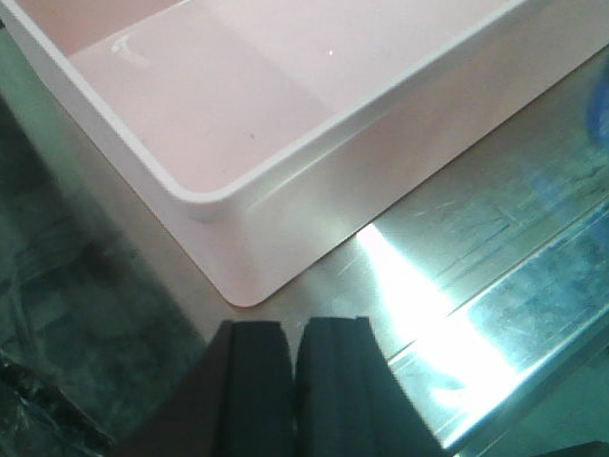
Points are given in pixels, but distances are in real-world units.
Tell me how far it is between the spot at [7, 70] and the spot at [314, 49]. 20 cm.
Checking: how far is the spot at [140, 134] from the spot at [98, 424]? 16 cm.
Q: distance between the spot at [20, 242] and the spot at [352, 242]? 17 cm.
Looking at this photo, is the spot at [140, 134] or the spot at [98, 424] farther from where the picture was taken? The spot at [140, 134].
